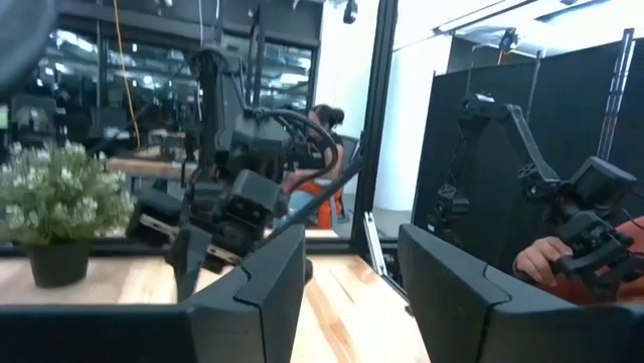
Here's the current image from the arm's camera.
Determine whether the point at (496, 314) or the point at (50, 271) is closer to the camera.
A: the point at (496, 314) B: the point at (50, 271)

A: the point at (496, 314)

What's the depth of the point at (467, 36) in this frame?
A: 33.8 inches B: 68.9 inches C: 140.5 inches

C: 140.5 inches

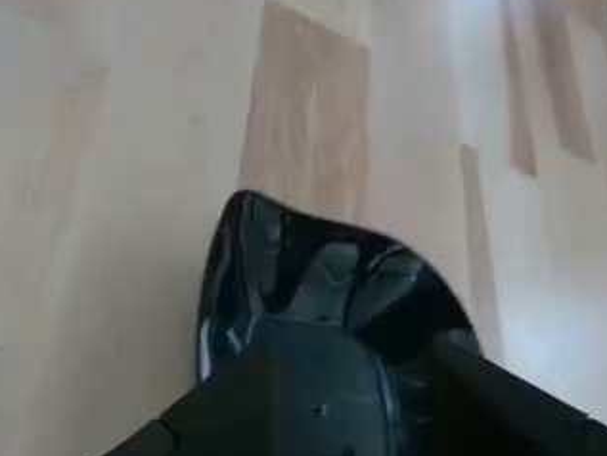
Determine whether the point at (150, 87) or the point at (133, 343) is closer to the camera.
A: the point at (150, 87) B: the point at (133, 343)

B: the point at (133, 343)

What's the depth of the point at (35, 150) in this frame?
A: 2.9 inches B: 5.9 inches

B: 5.9 inches

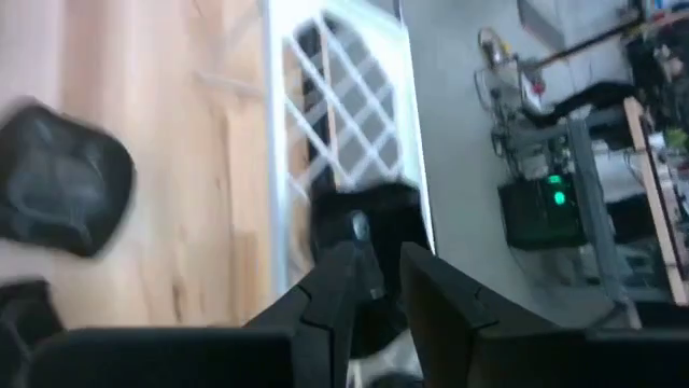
Determine whether the point at (575, 156) or the point at (559, 45) is closer to the camera.
A: the point at (559, 45) B: the point at (575, 156)

B: the point at (575, 156)

What's the depth of the point at (406, 114) in this frame?
A: 23.5 inches B: 11.6 inches C: 5.7 inches

B: 11.6 inches

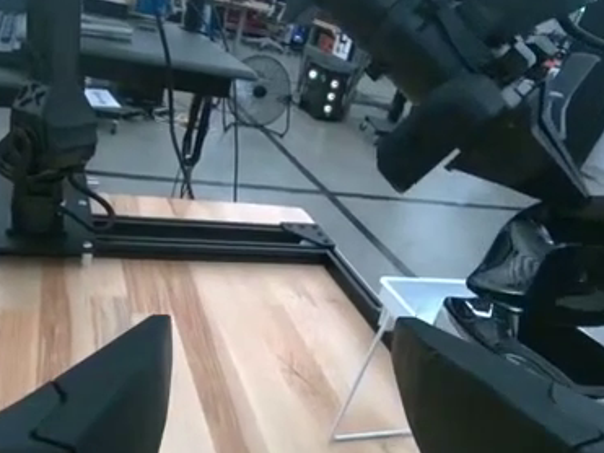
Determine whether the point at (552, 10) or the point at (214, 331) is closer to the camera.
A: the point at (552, 10) B: the point at (214, 331)

A: the point at (552, 10)

What's the depth of the point at (54, 351) in this frame?
A: 8.3 inches B: 25.4 inches C: 17.5 inches D: 12.1 inches

C: 17.5 inches

